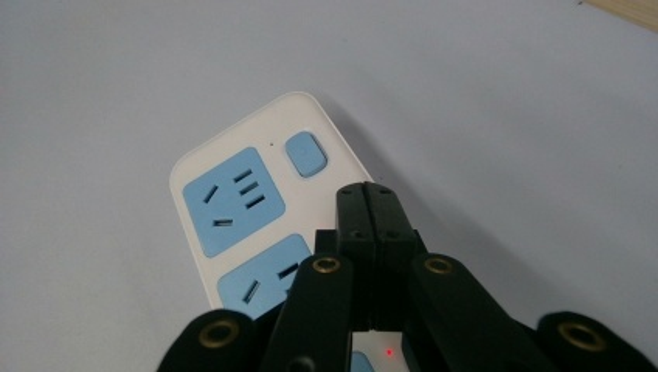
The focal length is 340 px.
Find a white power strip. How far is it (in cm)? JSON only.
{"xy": [233, 202], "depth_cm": 12.6}
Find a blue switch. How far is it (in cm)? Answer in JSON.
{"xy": [306, 154], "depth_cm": 12.6}
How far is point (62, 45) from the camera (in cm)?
24.4
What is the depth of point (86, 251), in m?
0.17
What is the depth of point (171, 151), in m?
0.18
